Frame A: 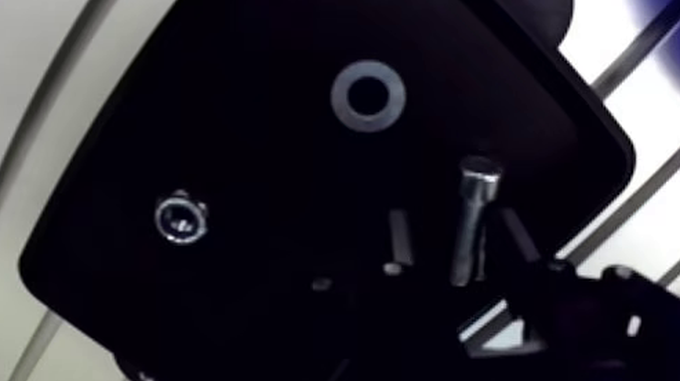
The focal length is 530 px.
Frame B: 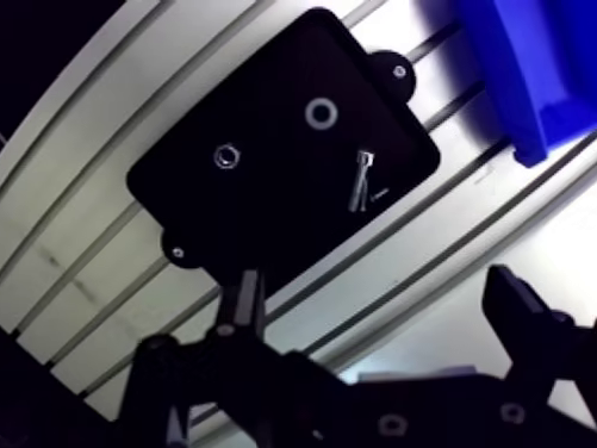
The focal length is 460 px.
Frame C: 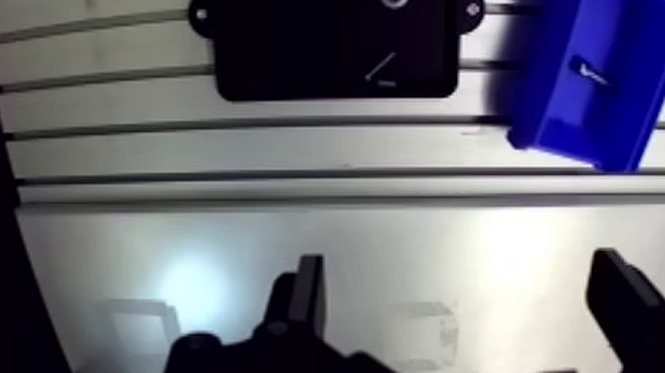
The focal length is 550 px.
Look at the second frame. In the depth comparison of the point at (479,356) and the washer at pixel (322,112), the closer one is the washer at pixel (322,112).
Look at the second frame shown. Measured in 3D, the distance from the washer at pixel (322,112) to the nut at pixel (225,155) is 3.0 in.
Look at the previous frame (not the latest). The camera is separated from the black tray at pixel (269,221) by 13.9 in.
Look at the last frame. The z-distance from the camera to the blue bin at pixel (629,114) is 16.5 in.
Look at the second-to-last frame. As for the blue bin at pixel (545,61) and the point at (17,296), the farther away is the point at (17,296).
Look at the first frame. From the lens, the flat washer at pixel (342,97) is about 6.5 in away.
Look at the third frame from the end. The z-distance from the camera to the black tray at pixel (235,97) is 6.5 in.
